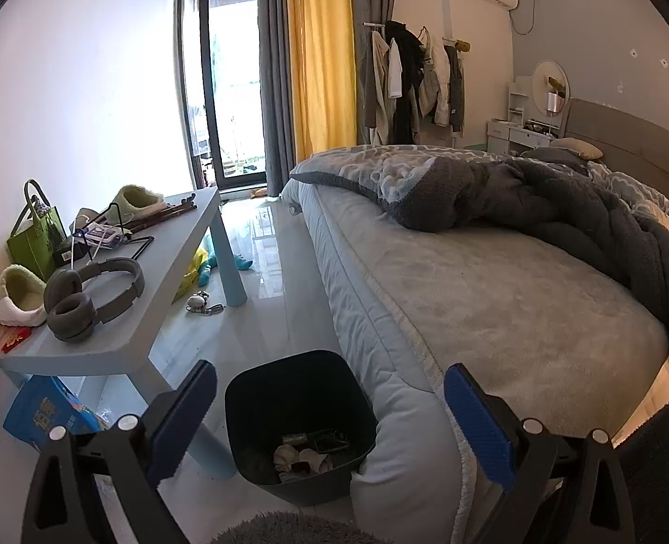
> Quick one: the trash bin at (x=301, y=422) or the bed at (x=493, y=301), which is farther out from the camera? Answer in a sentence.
It's the trash bin.
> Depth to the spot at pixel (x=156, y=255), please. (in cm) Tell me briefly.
Somewhere near 47.8 cm.
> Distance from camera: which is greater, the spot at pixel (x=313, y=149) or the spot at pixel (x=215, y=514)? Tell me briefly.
the spot at pixel (x=313, y=149)
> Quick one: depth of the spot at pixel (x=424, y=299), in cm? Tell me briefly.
Somewhere near 35.6 cm.
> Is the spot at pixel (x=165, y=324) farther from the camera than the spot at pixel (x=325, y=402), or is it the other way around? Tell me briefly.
Farther: the spot at pixel (x=165, y=324)
